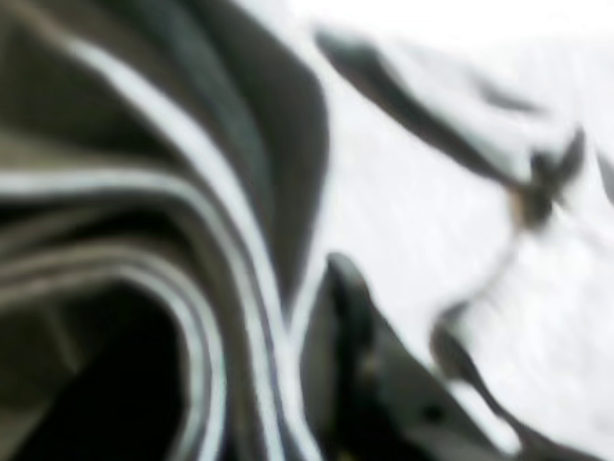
Give me the direct distance from the point at (570, 173) to the point at (545, 396). Answer in meters. 0.075
Give me the direct distance from the point at (421, 320) to the point at (426, 402). Answer in meters. 0.118
Give me the direct distance from the point at (293, 446) to the point at (473, 33). Answer in meters. 0.184
